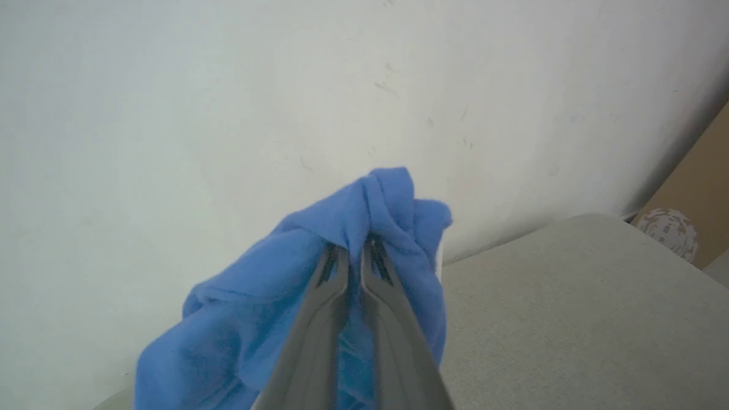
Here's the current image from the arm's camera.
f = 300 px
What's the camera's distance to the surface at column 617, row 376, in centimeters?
The depth is 40.9 centimeters.

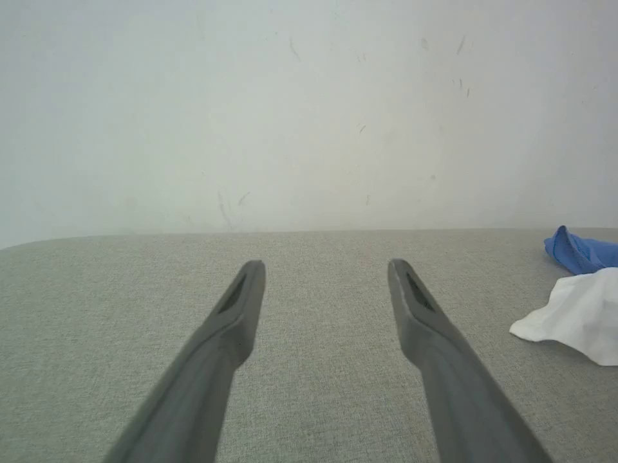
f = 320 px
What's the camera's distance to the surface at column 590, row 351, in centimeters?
The depth is 23.2 centimeters.

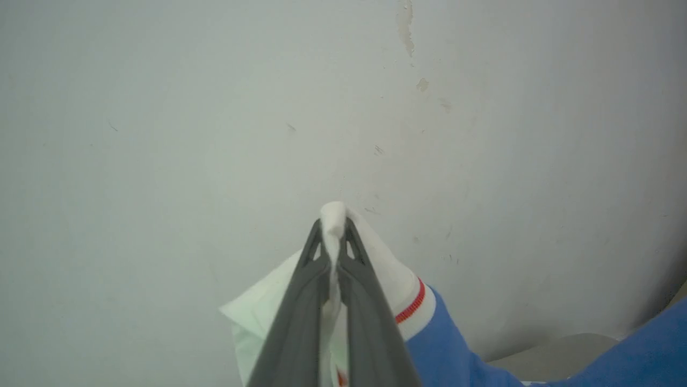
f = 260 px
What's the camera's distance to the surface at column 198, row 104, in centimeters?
The depth is 28.9 centimeters.

